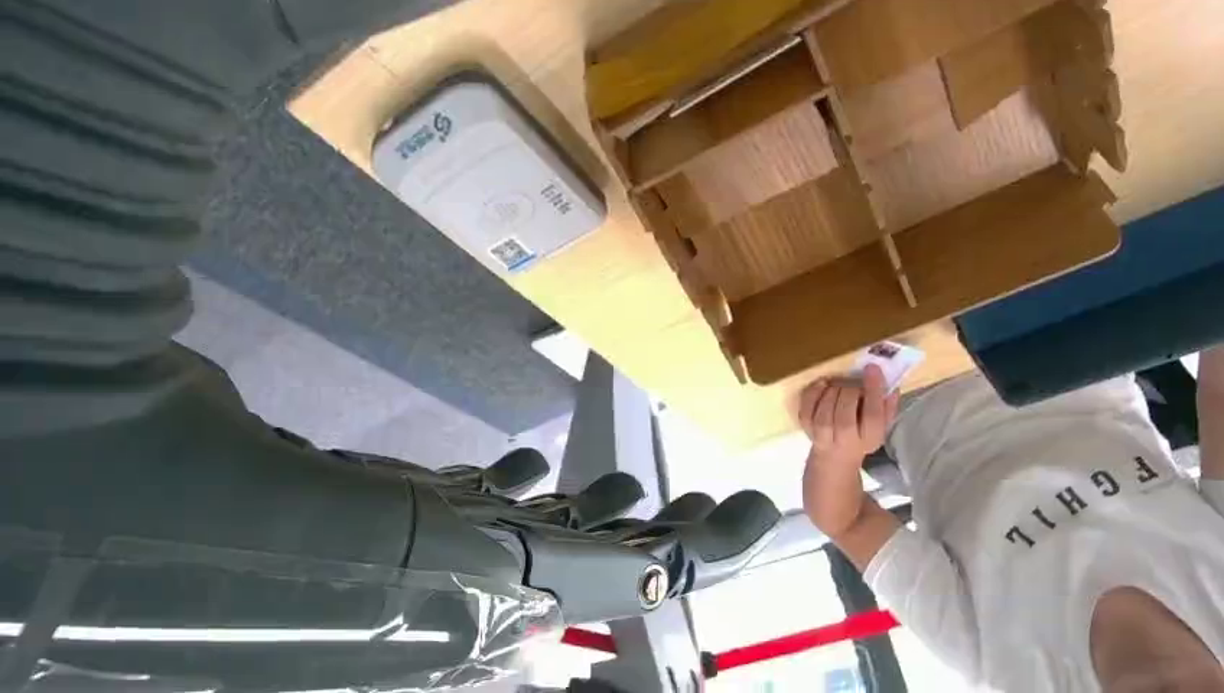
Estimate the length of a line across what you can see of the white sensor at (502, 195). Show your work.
Actual span ≈ 12.0 cm
Edges: (414, 107), (557, 250)
Apparent span = √((557 - 414)² + (250 - 107)²) = 202 px
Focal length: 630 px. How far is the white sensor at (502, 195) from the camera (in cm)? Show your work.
Distance = focal length × actual span / apparent span = 630 × 12.0 / 202 = 37.4 cm
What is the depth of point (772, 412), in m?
0.701
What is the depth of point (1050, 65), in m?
0.285
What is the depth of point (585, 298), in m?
0.490
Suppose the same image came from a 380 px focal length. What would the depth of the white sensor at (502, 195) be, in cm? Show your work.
Distance = focal length × actual span / apparent span = 380 × 12.0 / 202 = 22.6 cm
